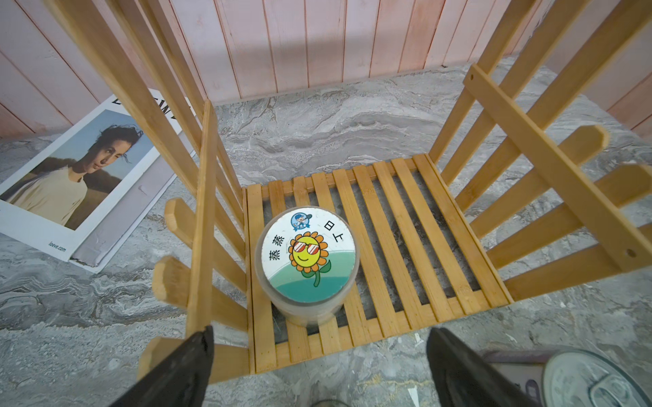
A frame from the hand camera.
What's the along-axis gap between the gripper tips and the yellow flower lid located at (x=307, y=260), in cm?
About 7.6 centimeters.
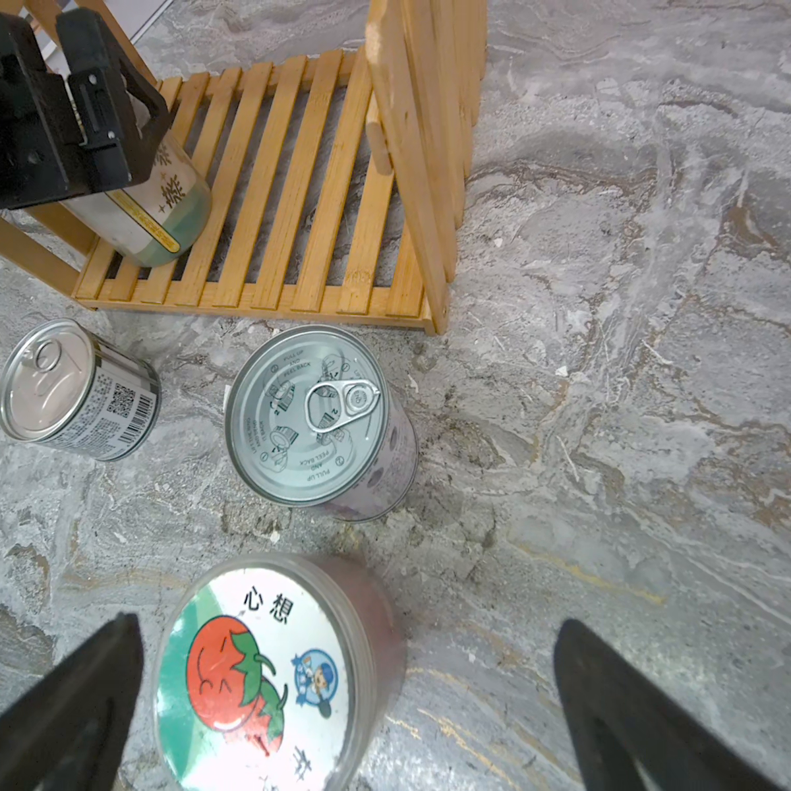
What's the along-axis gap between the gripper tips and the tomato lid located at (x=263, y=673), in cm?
About 3.6 centimeters.
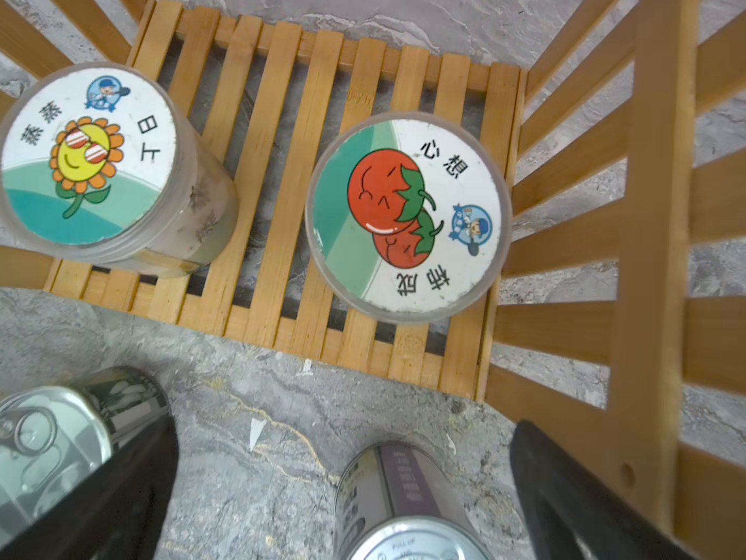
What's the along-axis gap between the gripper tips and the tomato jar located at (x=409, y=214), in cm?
About 7.1 centimeters.
